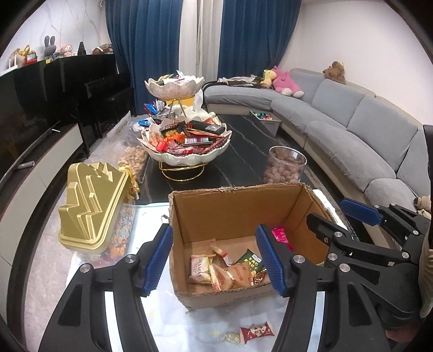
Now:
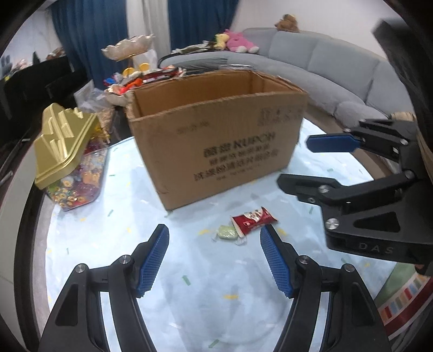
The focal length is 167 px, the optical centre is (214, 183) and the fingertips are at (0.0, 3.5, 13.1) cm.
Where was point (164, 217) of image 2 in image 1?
[185, 313]
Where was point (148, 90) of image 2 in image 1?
[190, 196]
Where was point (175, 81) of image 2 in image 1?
[221, 192]
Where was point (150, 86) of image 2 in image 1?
[192, 193]
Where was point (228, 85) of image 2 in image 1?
[276, 198]
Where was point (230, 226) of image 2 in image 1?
[236, 334]
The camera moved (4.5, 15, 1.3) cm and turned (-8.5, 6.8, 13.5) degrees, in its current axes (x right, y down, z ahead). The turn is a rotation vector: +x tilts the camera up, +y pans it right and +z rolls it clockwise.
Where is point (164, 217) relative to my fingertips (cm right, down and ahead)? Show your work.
In image 1: (185, 313)
Lens distortion: too large to triangulate
Depth: about 23.8 cm
Right of the camera: about -7.5 cm
Down from the camera: about 5.0 cm
Offset = (right, down, depth) - fingertips = (-7.5, 5.0, 23.8) - (0.0, 3.5, 13.1) = (-7.5, 1.5, 10.7) cm
Between the fingers? no
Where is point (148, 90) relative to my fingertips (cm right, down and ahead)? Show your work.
In image 1: (190, 196)
Lens distortion: too large to triangulate
Depth: about 22.8 cm
Right of the camera: about -10.9 cm
Down from the camera: about -15.5 cm
Offset = (right, down, depth) - fingertips = (-10.9, -15.5, 22.8) - (0.0, 3.5, 13.1) = (-10.9, -19.0, 9.7) cm
Between the fingers? no
